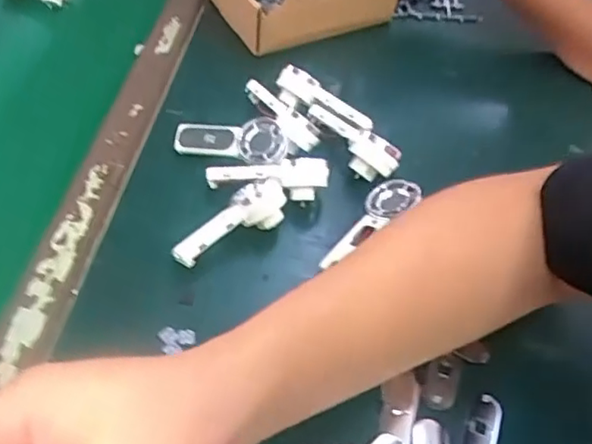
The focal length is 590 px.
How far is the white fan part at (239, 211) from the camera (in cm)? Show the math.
Opposite edges: (171, 250), (285, 195)
Actual size ≈ 9.5 cm
Size in the image = √((285 - 171)² + (250 - 195)²) = 127 px
Distance from the camera = focal length × actual size / size in the image = 590 × 9.5 / 127 = 44.1 cm
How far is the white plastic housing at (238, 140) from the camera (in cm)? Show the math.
Opposite edges: (173, 148), (288, 141)
Actual size ≈ 9.4 cm
Size in the image = √((288 - 173)² + (148 - 141)²) = 115 px
Distance from the camera = focal length × actual size / size in the image = 590 × 9.4 / 115 = 48.2 cm
